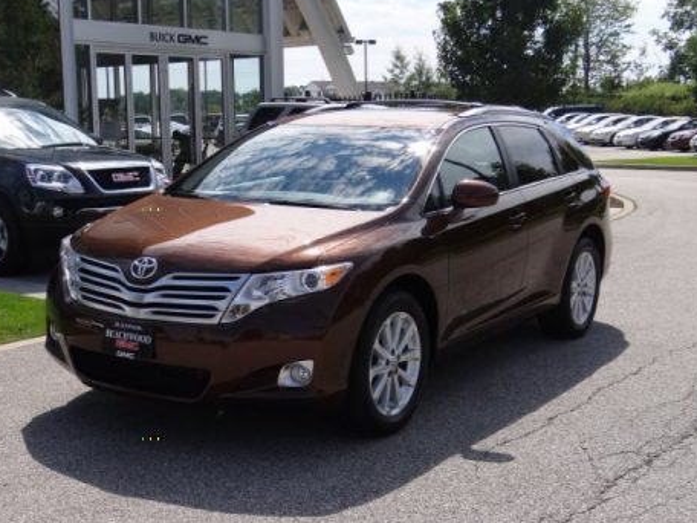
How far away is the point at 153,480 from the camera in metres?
4.81

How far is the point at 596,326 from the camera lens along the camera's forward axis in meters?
8.46

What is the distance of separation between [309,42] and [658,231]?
14.6 meters

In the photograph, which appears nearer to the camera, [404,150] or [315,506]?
[315,506]

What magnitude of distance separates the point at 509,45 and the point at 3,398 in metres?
32.2

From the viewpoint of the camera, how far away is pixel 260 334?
16.2 ft

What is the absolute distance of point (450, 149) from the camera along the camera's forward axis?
21.0 feet

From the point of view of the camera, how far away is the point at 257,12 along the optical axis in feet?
77.6

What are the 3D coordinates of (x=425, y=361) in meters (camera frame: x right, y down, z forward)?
(0.43, 0.56, 5.76)

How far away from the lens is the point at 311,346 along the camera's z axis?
4.98 meters

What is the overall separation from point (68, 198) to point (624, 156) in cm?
3616

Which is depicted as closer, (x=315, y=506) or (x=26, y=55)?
(x=315, y=506)

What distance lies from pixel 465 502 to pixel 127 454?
1718mm

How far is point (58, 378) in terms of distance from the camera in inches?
259

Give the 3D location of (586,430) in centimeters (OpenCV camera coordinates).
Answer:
(130, 92, 569)

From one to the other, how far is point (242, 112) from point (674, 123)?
33.4 meters

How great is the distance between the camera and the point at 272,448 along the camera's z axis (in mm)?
5298

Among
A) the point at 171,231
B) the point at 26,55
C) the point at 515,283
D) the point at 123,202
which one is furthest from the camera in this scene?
the point at 26,55

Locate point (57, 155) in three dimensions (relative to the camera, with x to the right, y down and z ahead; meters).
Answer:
(-3.05, -1.11, 10.81)

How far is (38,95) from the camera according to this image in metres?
18.0

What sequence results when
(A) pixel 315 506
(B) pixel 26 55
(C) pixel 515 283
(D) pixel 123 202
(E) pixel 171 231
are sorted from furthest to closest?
(B) pixel 26 55 > (D) pixel 123 202 > (C) pixel 515 283 > (E) pixel 171 231 > (A) pixel 315 506

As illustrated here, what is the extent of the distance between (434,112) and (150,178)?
4.96 meters

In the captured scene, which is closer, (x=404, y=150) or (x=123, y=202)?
(x=404, y=150)
